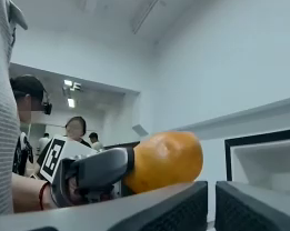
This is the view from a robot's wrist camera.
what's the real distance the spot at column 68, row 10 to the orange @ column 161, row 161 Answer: Somewhere around 322.9 centimetres.
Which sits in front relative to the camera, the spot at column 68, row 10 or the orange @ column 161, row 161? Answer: Looks like the orange @ column 161, row 161.
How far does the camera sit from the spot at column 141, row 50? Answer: 287.6 centimetres or so.
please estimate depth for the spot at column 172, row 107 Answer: Its depth is about 207.8 centimetres.
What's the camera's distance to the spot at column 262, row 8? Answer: I'd say 91.1 centimetres.
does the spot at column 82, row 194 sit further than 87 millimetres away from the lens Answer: Yes
